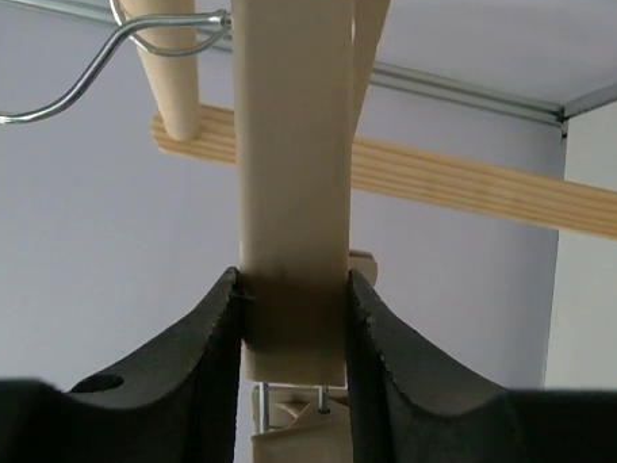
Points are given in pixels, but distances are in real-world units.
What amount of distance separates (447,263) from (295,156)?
2.518 ft

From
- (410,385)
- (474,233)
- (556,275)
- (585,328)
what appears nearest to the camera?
(410,385)

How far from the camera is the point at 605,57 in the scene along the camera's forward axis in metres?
0.680

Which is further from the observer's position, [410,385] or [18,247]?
[18,247]

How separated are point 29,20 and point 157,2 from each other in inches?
27.84

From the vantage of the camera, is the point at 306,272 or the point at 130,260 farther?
the point at 130,260

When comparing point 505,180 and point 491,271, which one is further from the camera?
point 491,271

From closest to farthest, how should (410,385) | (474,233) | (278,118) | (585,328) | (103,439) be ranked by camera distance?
1. (103,439)
2. (410,385)
3. (278,118)
4. (585,328)
5. (474,233)

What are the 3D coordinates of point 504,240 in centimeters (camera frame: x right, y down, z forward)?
(32.1, 1.4, 87.1)

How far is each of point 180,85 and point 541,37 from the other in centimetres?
54.7

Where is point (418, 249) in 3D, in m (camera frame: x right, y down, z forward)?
(0.175, 0.028, 0.844)

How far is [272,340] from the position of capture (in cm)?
13.6

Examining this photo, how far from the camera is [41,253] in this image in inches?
29.37

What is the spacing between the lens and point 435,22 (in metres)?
0.664

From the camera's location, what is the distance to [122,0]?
184 millimetres

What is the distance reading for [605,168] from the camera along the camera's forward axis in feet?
2.406

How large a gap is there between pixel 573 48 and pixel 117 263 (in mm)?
686

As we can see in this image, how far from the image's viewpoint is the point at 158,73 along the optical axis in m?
0.263

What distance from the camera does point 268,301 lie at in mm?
132

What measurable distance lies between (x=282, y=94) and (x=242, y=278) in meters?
0.046

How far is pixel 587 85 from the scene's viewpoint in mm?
775

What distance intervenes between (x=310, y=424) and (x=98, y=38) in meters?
0.764

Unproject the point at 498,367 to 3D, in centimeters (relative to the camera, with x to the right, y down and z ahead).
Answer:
(30.6, 21.8, 86.3)
